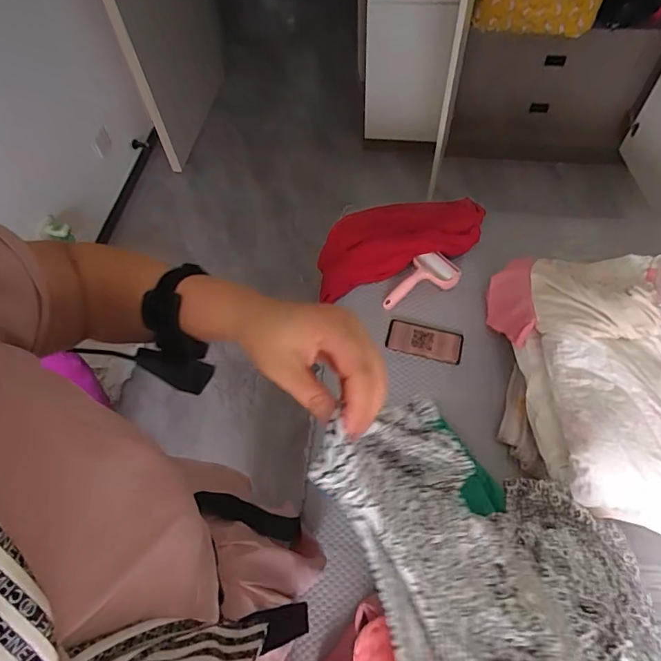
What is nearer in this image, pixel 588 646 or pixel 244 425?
pixel 588 646

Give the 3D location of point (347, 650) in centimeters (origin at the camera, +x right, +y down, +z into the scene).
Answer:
(2.6, 47.9, 72.6)

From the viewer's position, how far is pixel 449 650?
313 mm

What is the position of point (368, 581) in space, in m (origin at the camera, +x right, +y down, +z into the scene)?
(0.062, 0.413, 0.797)

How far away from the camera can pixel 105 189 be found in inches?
74.11

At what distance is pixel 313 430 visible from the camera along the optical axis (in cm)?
96.5

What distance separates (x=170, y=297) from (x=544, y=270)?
78.1 cm

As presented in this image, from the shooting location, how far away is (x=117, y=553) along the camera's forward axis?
240mm

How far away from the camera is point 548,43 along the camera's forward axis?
1494mm

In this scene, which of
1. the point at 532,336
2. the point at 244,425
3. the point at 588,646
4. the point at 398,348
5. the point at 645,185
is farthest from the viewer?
the point at 645,185

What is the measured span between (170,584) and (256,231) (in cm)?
176.6

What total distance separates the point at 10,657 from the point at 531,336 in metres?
0.866

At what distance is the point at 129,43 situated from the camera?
62.28 inches

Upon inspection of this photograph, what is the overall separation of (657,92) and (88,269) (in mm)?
1879

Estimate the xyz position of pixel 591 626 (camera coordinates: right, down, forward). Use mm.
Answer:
(273, 310, 509)

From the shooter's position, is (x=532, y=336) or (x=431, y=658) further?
(x=532, y=336)

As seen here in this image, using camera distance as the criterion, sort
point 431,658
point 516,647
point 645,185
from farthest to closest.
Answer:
1. point 645,185
2. point 516,647
3. point 431,658

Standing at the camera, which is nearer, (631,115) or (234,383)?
(234,383)

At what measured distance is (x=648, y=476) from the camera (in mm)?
725

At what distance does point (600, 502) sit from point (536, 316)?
1.035 feet

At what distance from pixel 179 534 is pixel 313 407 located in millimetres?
112

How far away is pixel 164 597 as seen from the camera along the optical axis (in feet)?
0.846

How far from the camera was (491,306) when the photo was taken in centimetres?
99.5
